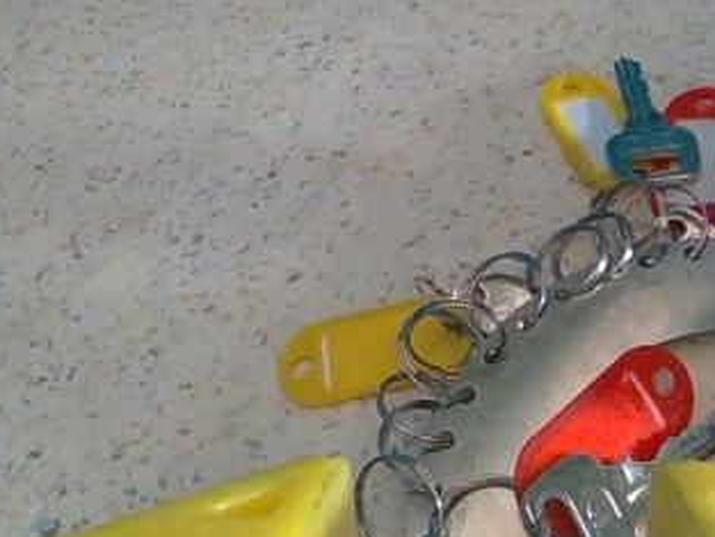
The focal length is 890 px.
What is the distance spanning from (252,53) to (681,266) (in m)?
0.168

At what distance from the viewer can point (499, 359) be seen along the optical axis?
208 mm

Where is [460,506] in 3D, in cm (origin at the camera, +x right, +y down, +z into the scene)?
(2.3, 5.1, 19.6)

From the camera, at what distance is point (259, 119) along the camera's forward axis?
11.34 inches

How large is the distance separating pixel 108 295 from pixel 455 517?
120 millimetres

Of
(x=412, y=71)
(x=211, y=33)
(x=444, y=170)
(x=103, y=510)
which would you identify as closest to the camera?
(x=103, y=510)

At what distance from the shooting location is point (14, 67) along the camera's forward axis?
0.338 metres

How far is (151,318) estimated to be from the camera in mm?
251

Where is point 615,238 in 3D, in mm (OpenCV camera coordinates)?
(66, -8, 221)

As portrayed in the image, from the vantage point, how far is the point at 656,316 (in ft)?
0.683

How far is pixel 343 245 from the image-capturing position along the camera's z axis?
0.814 ft

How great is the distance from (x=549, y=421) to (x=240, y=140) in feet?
0.453

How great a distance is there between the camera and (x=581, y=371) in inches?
8.09

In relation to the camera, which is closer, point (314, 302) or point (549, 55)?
point (314, 302)

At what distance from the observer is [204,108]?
298mm

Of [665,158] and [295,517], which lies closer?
[295,517]

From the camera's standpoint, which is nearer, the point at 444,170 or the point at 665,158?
the point at 665,158

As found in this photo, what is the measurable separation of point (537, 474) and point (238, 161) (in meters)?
0.138

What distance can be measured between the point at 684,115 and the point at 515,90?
0.052 metres

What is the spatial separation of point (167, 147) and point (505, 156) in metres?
0.110

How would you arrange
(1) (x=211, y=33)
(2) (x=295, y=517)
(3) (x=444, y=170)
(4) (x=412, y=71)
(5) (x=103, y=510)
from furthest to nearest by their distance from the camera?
(1) (x=211, y=33)
(4) (x=412, y=71)
(3) (x=444, y=170)
(5) (x=103, y=510)
(2) (x=295, y=517)

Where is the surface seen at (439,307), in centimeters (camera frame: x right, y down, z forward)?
(2.1, 0.9, 22.2)

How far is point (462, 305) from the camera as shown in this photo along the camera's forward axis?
21.9 cm
